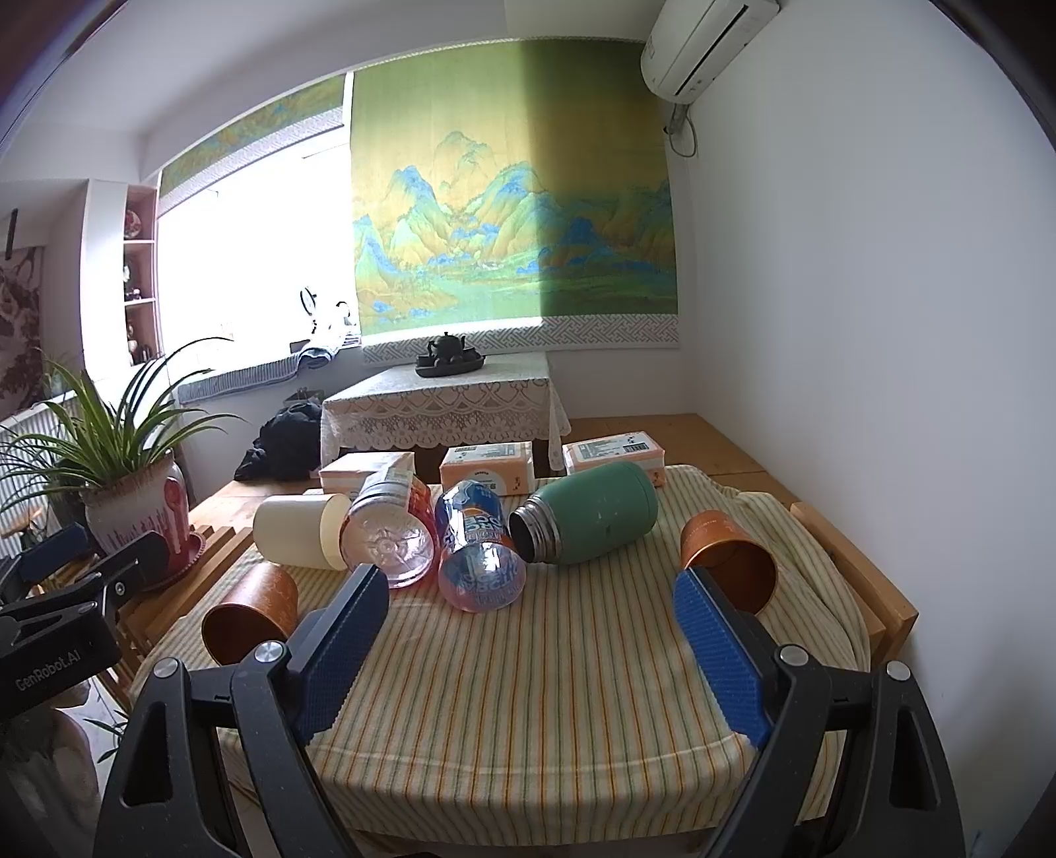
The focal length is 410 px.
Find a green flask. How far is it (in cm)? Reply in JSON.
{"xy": [588, 513], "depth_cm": 32.8}
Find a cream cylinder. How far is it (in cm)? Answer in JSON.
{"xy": [295, 528], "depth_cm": 32.8}
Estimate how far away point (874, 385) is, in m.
0.65
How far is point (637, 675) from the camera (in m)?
0.23
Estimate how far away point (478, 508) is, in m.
0.34
